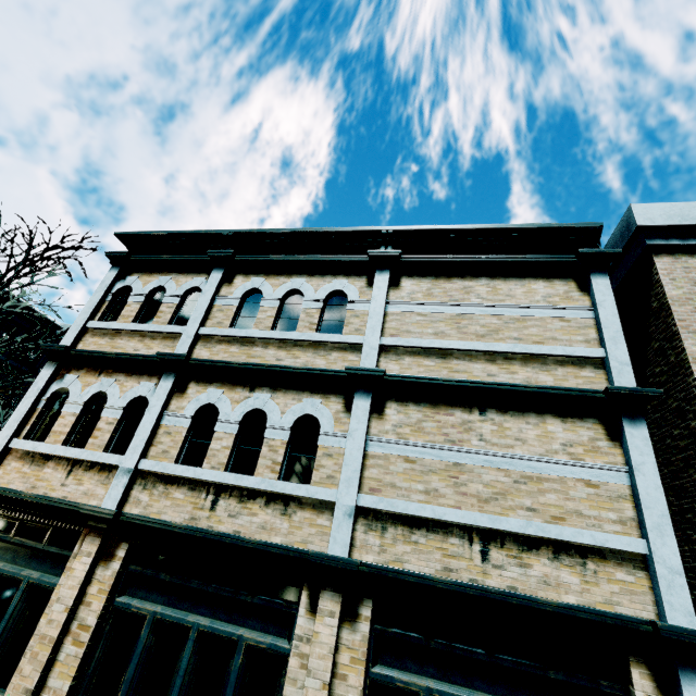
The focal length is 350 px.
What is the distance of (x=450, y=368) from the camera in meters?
6.12

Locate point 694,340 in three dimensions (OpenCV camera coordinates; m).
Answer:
(5.66, -0.12, 5.69)

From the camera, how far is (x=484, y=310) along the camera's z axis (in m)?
6.59

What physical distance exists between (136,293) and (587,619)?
1012 centimetres

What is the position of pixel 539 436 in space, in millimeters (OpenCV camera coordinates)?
(2922, 1349, 5297)

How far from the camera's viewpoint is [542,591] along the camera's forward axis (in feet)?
14.3

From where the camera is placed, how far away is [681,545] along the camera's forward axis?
17.9ft

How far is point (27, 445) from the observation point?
6.69 meters

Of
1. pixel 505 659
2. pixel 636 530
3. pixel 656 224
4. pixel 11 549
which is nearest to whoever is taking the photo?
pixel 505 659

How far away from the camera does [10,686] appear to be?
15.7ft

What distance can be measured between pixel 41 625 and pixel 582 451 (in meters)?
8.34

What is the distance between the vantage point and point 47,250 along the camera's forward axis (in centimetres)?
1012

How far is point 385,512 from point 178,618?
3.31m

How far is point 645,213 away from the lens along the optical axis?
22.5 ft

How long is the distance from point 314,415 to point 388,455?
1436 millimetres

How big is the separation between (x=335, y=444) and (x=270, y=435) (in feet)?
3.85

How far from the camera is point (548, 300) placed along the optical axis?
6.48 metres

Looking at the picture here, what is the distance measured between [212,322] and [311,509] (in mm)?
4501

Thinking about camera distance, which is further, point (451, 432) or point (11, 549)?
point (11, 549)

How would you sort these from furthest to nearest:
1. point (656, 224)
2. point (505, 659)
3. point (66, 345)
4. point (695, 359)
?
1. point (66, 345)
2. point (656, 224)
3. point (695, 359)
4. point (505, 659)

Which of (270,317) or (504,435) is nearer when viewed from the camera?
(504,435)

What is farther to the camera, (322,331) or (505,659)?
(322,331)

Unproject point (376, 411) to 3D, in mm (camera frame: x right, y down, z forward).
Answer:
(492, 1085, 5938)
